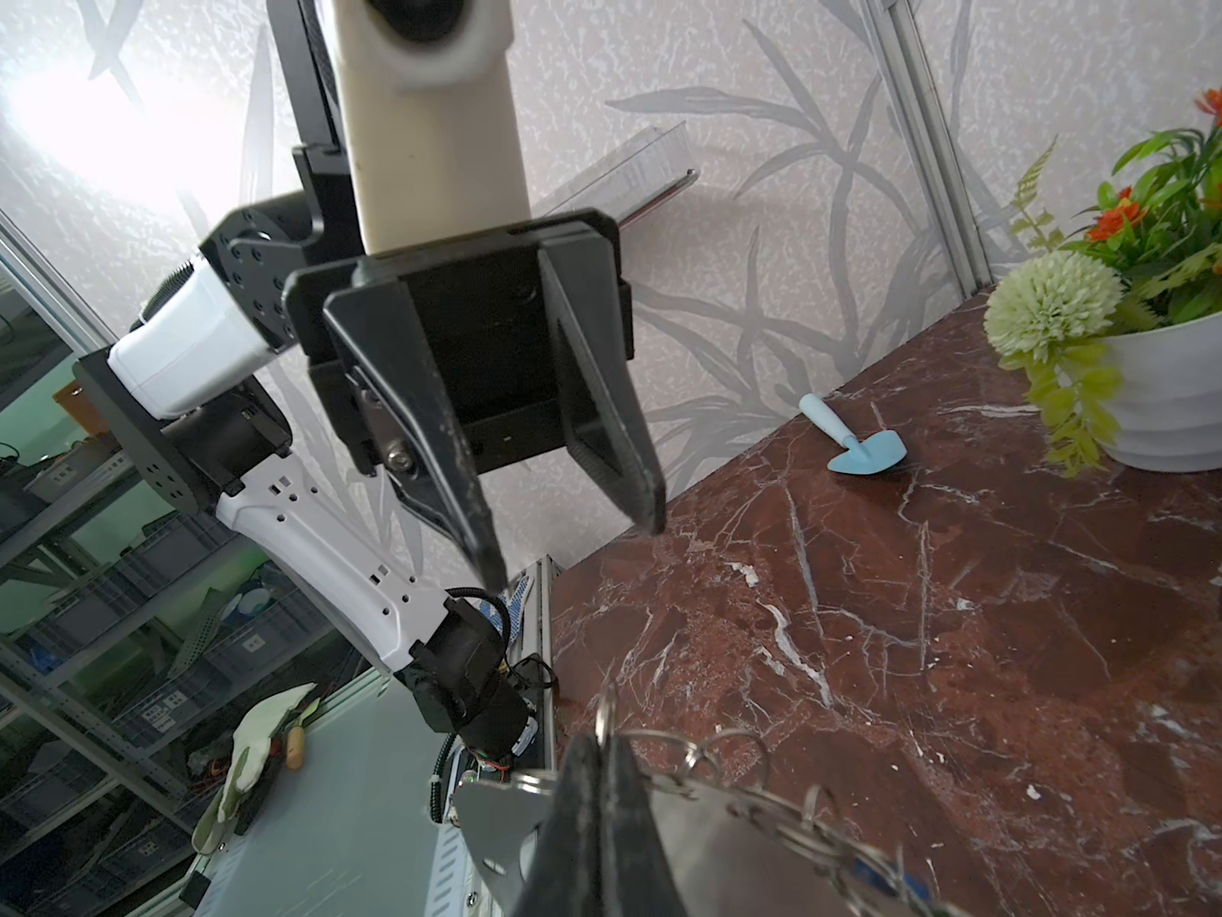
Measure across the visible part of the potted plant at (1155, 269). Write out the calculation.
Actual size ≈ 19.9 cm
Edges: (1151, 135), (1163, 470)
Size in pixels = √((1163 − 1151)² + (470 − 135)²) = 335 px
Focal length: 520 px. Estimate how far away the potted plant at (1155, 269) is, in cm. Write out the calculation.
Distance = focal length × actual size ÷ size in pixels = 520 × 19.9 ÷ 335 = 30.9 cm
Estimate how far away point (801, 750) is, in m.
0.352
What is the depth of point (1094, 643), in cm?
30.1
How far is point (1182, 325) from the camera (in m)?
0.289
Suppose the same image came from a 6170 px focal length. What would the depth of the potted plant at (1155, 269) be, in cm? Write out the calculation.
Distance = focal length × actual size ÷ size in pixels = 6170 × 19.9 ÷ 335 = 366.5 cm
